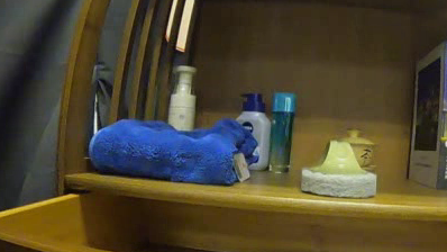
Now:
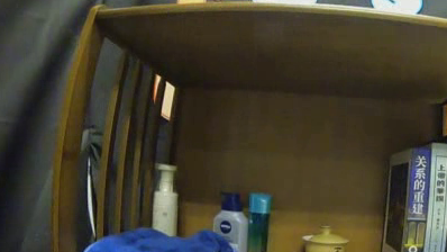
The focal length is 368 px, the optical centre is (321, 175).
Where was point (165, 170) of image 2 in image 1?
[184, 72]
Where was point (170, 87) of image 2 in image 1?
out of view
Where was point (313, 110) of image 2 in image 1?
[337, 21]
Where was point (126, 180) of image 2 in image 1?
[142, 86]
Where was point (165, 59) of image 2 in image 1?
out of view
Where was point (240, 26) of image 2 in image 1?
out of view
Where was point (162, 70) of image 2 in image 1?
out of view
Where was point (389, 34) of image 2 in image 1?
out of view
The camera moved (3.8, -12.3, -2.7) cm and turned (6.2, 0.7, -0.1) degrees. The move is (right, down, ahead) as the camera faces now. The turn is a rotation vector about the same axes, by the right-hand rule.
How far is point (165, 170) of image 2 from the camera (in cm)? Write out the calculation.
Same point in image 1: (184, 72)
Lens distortion: too large to triangulate
Depth by eye ≈ 61.0 cm
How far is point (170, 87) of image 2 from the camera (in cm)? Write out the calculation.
Same point in image 1: out of view, so can't triangulate
Depth by eye ≈ 65.7 cm
